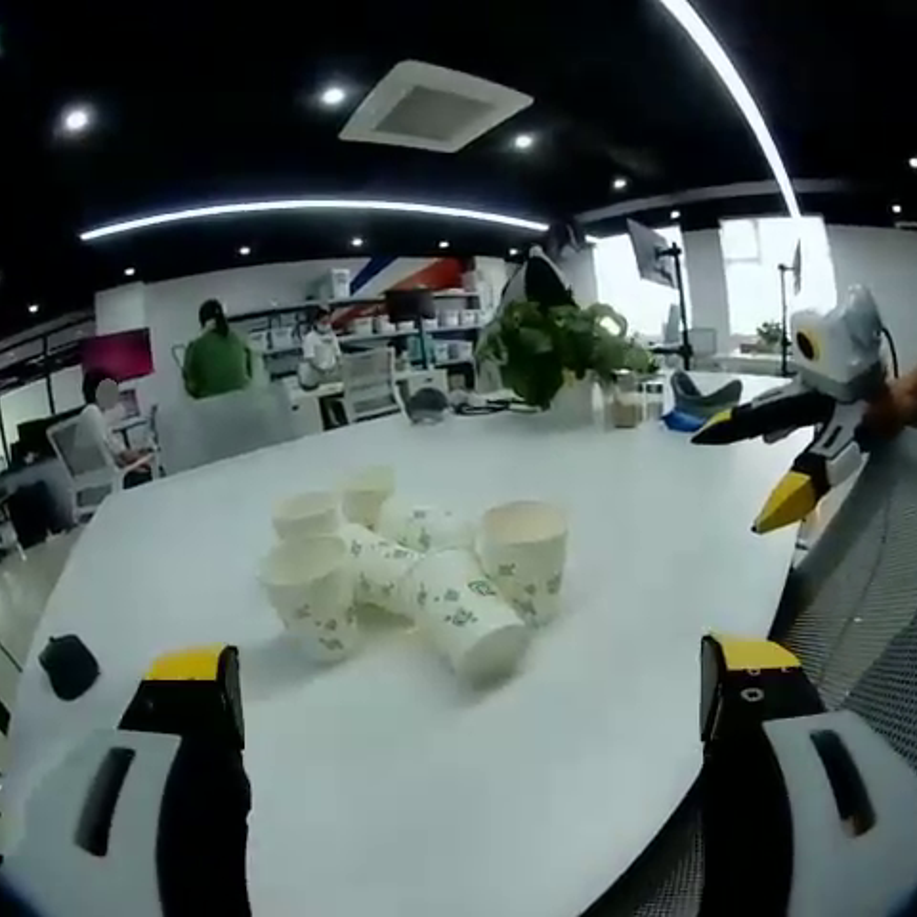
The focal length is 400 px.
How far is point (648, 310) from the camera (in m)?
5.14
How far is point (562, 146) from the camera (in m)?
3.08
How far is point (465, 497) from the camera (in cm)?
57.7
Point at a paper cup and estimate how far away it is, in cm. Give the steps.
Pixel: (524, 535)
Edges: (479, 556), (563, 567)
Size in the image = sqrt((563 - 479)**2 + (567 - 556)**2) = 85 px
Real size ~ 6.0 cm
Depth = focal length * real size / size in the image = 400 * 6.0 / 85 = 28.2 cm
